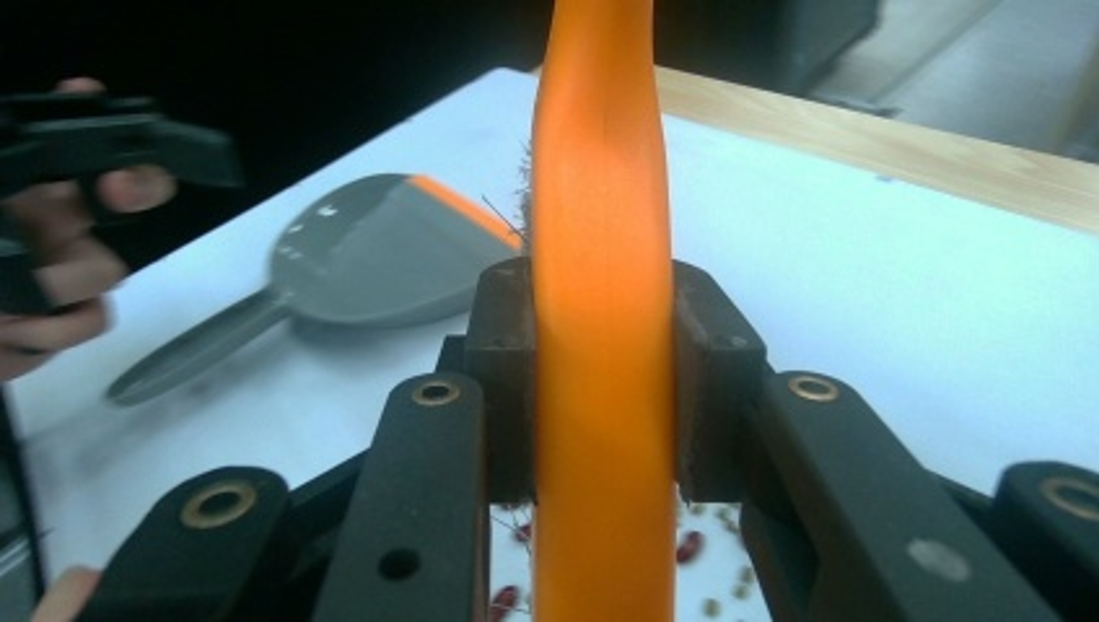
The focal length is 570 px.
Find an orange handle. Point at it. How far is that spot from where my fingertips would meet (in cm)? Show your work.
Where the fingertips would meet: at (593, 343), depth ≈ 11.2 cm
Orange handle: at (605, 524), depth ≈ 8.3 cm
Forward = object depth - fingertip depth = 8.3 - 11.2 = -2.9 cm
Right of the fingertips ≈ 0.0 cm
Down from the fingertips ≈ 2.5 cm
Total distance = √(forward² + right² + down²) = √((-2.9)² + 0.0² + 2.5²) = 3.8 cm
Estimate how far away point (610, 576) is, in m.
0.083
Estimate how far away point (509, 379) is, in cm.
7.7
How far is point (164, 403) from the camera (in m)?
0.346
